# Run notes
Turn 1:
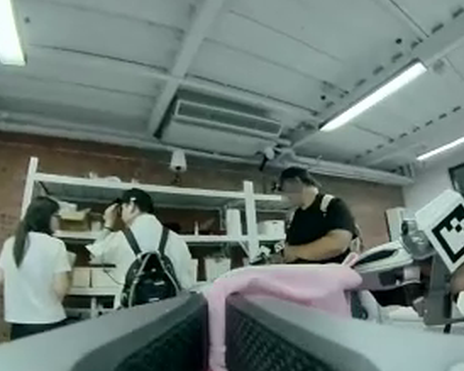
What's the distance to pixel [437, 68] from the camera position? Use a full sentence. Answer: The camera sees pixel [437, 68] at a depth of 219 centimeters.
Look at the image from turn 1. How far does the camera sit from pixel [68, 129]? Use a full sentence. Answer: From where the picture was taken, pixel [68, 129] is about 238 centimeters away.
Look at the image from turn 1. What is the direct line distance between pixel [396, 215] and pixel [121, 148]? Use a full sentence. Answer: The 3D distance between pixel [396, 215] and pixel [121, 148] comes to 483 centimeters.
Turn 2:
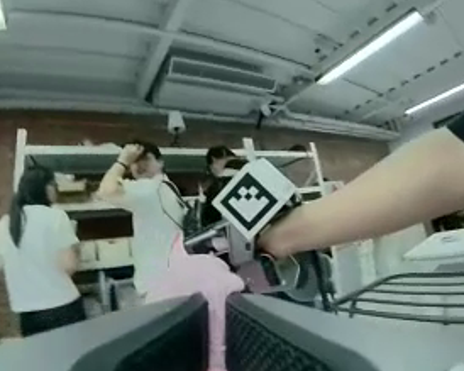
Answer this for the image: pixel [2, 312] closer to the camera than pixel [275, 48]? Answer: Yes
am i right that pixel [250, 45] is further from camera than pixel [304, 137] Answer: No
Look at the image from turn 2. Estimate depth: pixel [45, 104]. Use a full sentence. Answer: The camera sees pixel [45, 104] at a depth of 207 centimeters.
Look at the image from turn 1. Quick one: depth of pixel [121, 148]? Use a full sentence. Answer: Pixel [121, 148] is at a depth of 273 centimeters.
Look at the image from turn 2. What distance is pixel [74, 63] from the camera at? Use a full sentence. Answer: Relative to the camera, pixel [74, 63] sits at a depth of 205 centimeters.
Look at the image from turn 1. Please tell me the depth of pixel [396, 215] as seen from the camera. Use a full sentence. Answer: Pixel [396, 215] lies at roughly 444 centimeters from the camera.
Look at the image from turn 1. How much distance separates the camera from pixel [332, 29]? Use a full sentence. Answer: Pixel [332, 29] sits 182 centimeters from the camera.
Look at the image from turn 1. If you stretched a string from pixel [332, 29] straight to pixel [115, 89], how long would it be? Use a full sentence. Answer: The real-world distance between pixel [332, 29] and pixel [115, 89] is approximately 209 centimeters.
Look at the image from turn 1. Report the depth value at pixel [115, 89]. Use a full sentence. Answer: In camera coordinates, pixel [115, 89] has a depth of 230 centimeters.
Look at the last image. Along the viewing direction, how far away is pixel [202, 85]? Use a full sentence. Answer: The camera is separated from pixel [202, 85] by 243 centimeters.
